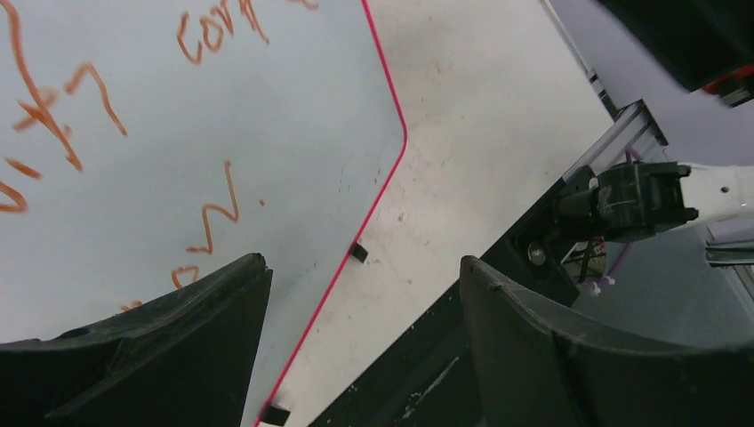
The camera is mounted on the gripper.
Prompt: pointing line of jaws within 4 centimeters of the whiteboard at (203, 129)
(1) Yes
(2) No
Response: (2)

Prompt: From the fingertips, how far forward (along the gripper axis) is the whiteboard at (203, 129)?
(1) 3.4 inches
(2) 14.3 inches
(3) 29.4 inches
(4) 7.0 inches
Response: (1)

